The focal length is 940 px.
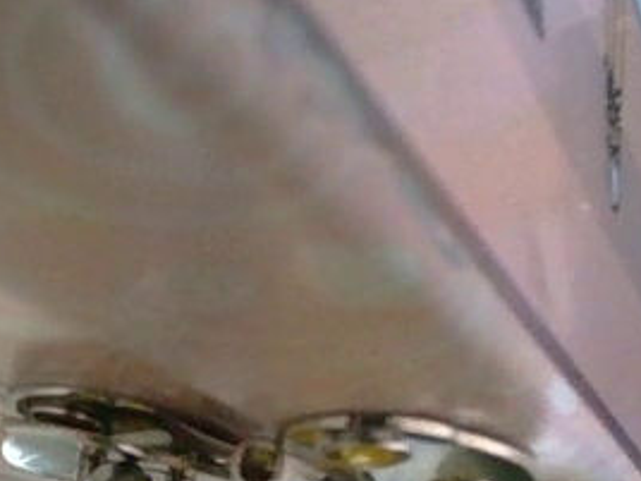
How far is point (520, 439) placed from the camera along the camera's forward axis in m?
0.06

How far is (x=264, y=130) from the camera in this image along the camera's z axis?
36 millimetres

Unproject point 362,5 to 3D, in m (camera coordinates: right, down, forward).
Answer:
(0.001, -0.009, 0.038)

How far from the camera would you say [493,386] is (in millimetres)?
56

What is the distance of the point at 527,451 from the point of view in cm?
6.5

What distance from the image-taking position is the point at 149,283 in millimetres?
48

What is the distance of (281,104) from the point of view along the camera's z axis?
3.6 cm

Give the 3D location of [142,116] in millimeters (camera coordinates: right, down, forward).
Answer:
(-7, -5, 36)

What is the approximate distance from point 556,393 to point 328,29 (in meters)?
0.03

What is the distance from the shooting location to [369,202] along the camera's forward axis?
4.1 centimetres

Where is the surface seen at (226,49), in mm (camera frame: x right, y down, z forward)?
(-3, -7, 33)

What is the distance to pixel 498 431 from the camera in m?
0.06

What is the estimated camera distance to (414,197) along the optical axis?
0.139 feet
